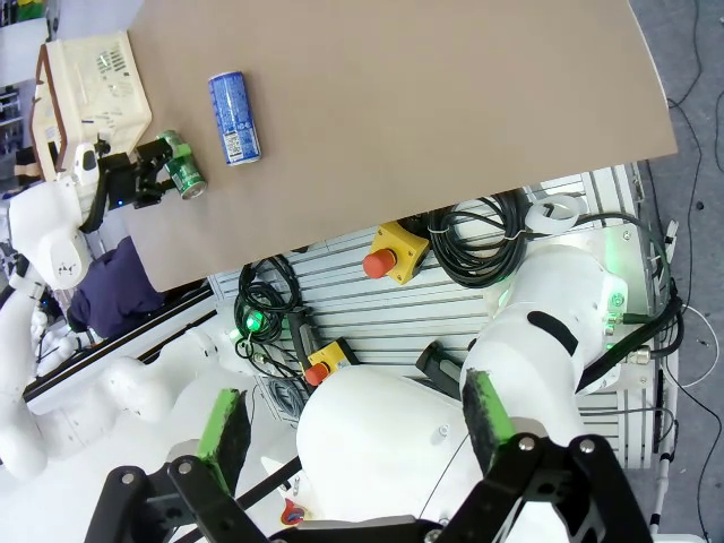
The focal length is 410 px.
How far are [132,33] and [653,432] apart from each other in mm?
1244

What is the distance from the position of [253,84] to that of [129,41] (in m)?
0.46

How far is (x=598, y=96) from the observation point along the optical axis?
11.57 inches

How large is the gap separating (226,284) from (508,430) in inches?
40.03

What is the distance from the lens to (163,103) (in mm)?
697

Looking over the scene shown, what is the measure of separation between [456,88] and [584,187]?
0.20 m

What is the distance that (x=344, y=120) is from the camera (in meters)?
0.47

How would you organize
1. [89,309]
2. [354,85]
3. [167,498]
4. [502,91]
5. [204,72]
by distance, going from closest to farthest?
[167,498], [502,91], [354,85], [204,72], [89,309]

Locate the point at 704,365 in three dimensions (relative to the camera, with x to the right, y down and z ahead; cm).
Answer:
(118.5, 30.2, 104.9)

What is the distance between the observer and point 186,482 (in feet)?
0.29

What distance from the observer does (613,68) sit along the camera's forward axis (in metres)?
0.27

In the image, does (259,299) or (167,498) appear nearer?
(167,498)

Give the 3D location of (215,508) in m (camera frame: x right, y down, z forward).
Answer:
(-0.033, 0.052, 0.079)

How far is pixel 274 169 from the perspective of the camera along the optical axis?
1.900 feet

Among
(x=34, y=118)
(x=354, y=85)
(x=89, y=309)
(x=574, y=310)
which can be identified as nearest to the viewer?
(x=574, y=310)

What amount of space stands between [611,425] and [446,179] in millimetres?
462

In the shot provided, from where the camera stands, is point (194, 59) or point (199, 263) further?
point (199, 263)

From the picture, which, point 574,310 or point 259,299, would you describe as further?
point 259,299

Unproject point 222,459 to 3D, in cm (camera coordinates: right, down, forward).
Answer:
(-4.1, 5.2, 10.6)

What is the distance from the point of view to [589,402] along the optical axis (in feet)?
1.78

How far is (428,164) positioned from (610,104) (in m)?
0.20

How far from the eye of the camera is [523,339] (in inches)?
12.88

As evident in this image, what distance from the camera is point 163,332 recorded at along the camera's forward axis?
234.7 cm
